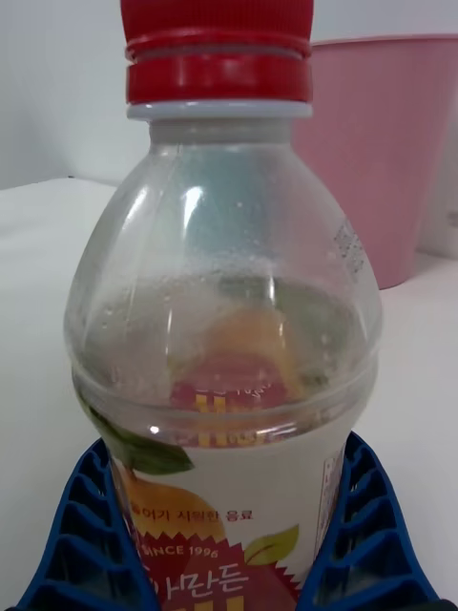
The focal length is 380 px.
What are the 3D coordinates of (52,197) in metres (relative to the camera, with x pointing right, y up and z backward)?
(-0.368, 0.237, -0.793)

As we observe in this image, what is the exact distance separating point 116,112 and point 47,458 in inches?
28.10

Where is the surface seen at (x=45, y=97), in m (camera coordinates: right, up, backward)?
(-0.421, 0.494, -0.869)

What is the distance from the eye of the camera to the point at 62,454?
22.7cm

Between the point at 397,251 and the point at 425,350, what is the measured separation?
0.412 ft

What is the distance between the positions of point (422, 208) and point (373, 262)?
72 millimetres

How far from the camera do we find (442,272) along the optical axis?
1.415ft

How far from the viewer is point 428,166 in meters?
0.352

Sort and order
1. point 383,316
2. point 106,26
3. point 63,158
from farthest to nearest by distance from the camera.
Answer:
point 63,158 → point 106,26 → point 383,316

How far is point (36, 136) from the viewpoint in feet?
3.158

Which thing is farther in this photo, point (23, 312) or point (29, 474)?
point (23, 312)

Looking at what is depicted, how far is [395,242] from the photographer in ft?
1.248

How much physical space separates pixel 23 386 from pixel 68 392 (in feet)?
0.127

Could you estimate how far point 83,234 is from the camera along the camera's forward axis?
22.73 inches

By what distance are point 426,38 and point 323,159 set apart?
11.4 centimetres

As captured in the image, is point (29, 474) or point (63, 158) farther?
point (63, 158)

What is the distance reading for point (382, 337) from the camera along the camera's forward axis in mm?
323

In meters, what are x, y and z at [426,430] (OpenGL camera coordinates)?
(0.128, -0.077, -0.235)

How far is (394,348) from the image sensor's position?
1.013 feet

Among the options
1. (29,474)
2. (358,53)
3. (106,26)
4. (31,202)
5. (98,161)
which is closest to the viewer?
(29,474)

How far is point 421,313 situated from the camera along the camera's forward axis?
0.355 m

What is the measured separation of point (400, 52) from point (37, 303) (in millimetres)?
400

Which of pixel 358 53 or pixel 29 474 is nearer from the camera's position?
pixel 29 474
